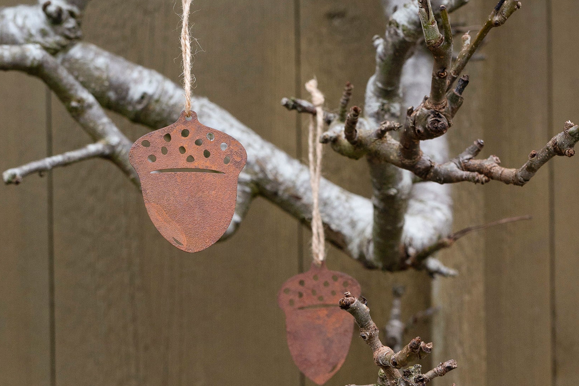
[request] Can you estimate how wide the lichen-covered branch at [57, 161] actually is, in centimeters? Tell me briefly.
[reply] About 0.8 cm.
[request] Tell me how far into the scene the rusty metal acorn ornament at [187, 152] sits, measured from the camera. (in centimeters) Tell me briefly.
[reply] 55.1 cm from the camera.
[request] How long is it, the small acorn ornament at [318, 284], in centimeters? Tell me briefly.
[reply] Around 19.6 cm long.
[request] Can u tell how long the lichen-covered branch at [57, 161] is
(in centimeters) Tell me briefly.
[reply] Somewhere around 7.1 cm.
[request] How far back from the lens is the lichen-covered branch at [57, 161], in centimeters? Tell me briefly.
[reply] That's 64.4 cm.
